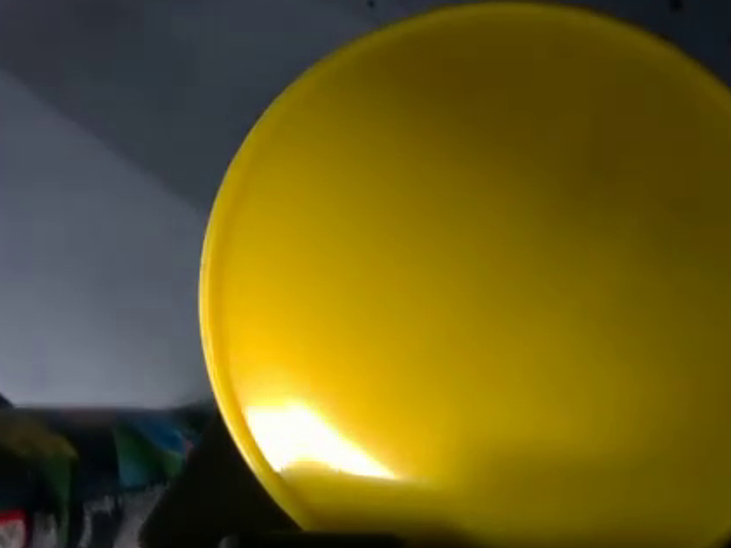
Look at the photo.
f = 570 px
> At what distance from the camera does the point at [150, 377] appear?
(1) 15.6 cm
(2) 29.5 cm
2
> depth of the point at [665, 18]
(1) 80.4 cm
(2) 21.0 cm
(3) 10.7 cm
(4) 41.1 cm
2
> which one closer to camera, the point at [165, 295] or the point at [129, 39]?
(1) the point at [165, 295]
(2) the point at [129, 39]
1
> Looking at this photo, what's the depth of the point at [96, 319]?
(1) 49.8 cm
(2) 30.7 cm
2
